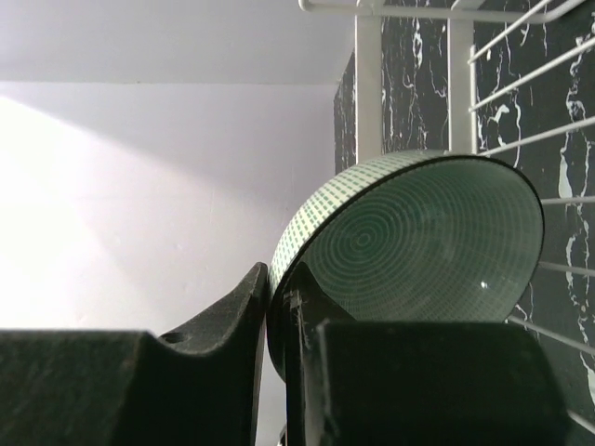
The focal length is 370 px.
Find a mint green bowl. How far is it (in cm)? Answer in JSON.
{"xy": [414, 236], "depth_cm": 17.0}
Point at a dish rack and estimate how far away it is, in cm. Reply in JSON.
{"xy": [461, 16], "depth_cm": 19.3}
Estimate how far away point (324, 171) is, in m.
0.967
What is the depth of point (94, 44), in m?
0.746
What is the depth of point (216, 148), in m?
0.948
